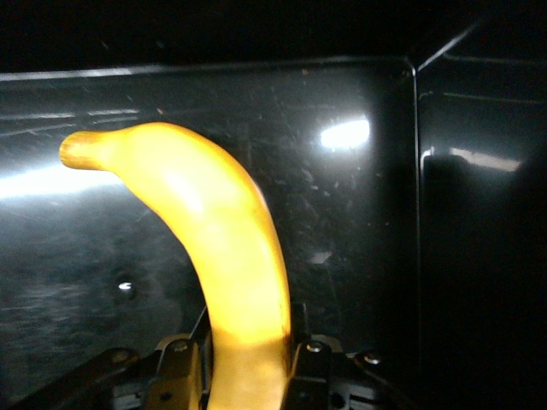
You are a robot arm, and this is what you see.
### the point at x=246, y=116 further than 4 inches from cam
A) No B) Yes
B

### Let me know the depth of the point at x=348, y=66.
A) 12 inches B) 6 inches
B

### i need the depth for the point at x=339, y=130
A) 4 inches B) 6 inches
B

